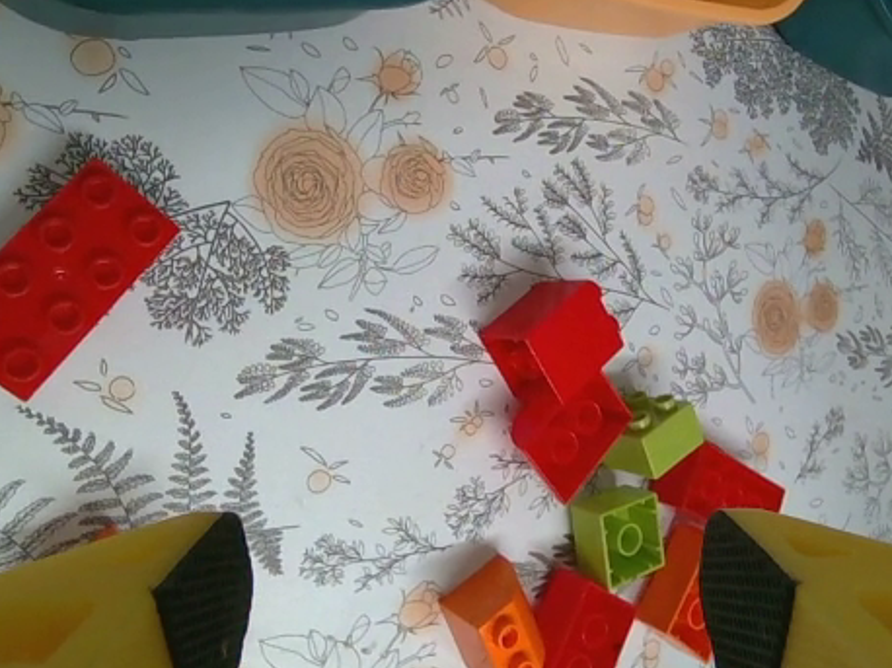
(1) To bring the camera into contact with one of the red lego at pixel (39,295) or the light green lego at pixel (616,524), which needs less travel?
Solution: the red lego
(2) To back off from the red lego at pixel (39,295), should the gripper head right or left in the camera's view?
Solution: right
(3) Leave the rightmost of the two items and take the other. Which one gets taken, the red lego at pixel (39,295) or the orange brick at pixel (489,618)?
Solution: the red lego
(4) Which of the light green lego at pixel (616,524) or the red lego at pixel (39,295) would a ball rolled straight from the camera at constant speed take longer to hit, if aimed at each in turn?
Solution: the light green lego
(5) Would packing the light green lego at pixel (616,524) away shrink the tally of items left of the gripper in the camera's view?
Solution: no
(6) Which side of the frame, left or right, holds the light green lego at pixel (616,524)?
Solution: right
